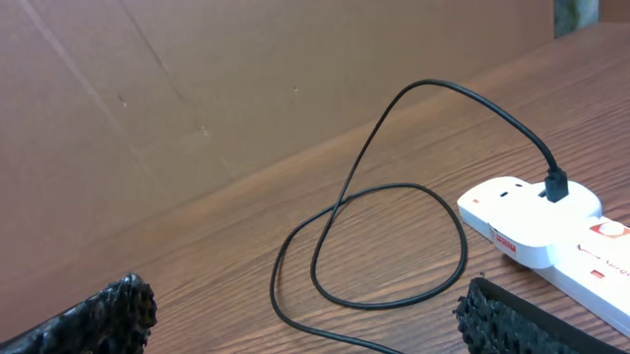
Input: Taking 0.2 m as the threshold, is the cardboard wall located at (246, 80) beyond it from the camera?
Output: yes
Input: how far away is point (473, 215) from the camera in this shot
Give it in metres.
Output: around 0.29 m
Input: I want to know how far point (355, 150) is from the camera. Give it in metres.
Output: around 0.54 m
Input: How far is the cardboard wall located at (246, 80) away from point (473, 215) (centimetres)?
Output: around 44 cm
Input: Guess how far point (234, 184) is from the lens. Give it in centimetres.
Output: around 64 cm
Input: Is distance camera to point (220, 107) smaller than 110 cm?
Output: yes
